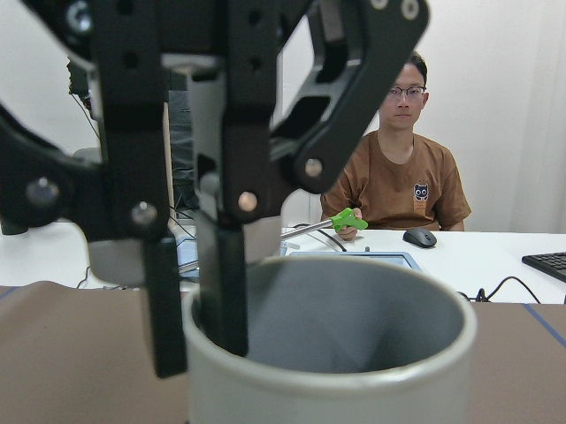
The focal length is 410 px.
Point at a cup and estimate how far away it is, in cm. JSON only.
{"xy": [360, 340], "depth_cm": 15.8}
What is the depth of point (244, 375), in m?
0.090
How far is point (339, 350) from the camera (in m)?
0.161
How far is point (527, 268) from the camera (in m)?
1.016
